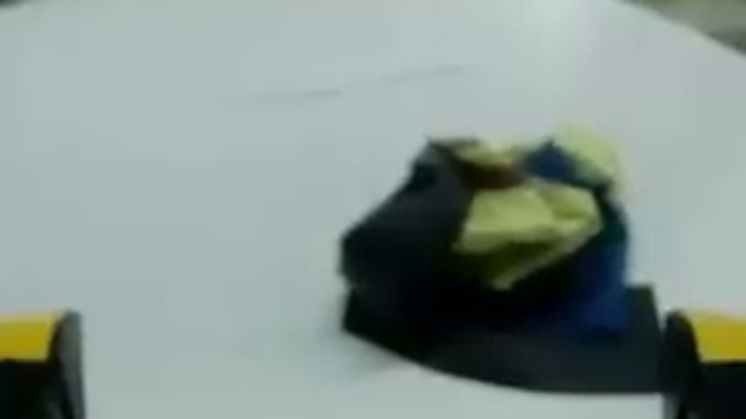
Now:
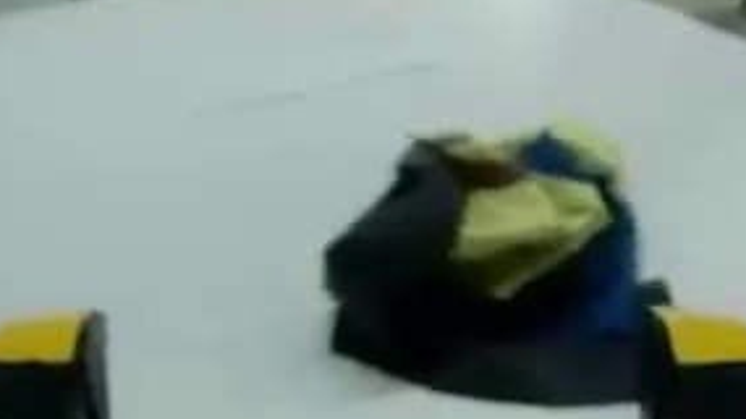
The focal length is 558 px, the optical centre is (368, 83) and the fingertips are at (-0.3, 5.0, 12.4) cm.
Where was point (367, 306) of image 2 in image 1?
[381, 291]
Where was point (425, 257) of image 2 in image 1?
[434, 249]
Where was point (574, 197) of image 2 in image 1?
[570, 203]
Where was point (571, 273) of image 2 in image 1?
[564, 272]
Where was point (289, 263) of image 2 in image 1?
[305, 249]
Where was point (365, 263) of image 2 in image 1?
[379, 251]
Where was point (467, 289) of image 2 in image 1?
[477, 282]
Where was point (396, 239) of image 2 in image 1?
[409, 231]
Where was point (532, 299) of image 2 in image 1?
[527, 293]
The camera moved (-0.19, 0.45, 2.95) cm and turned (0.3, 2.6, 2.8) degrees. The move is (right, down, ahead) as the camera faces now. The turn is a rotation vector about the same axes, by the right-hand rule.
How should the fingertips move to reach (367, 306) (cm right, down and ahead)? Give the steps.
Same point in image 1: (381, 291)
Lens distortion: too large to triangulate
Depth by eye ≈ 26.4 cm
Right of the camera ≈ 0.0 cm
Down from the camera ≈ 11.2 cm
From the fingertips = (right, down, depth) - fingertips = (0.0, 11.2, 26.4) - (-0.3, 5.0, 12.4) = (0.3, 6.2, 14.0) cm
If I closed now, would that point be between the fingertips? no
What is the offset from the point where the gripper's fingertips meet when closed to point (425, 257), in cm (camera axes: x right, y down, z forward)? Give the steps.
Same point in image 1: (434, 249)
Lens distortion: small
Corrected for the turn = (434, 249) rotated by (-0.3, -2.6, -2.8) degrees = (417, 249)
Shift in x = 417 - 425 = -8 px, too small to triangulate
Depth by eye ≈ 26.5 cm
Right of the camera ≈ 2.8 cm
Down from the camera ≈ 8.6 cm
From the fingertips = (right, down, depth) - fingertips = (2.8, 8.6, 26.5) - (-0.3, 5.0, 12.4) = (3.1, 3.6, 14.1) cm
If I closed now, would that point be between the fingertips? no
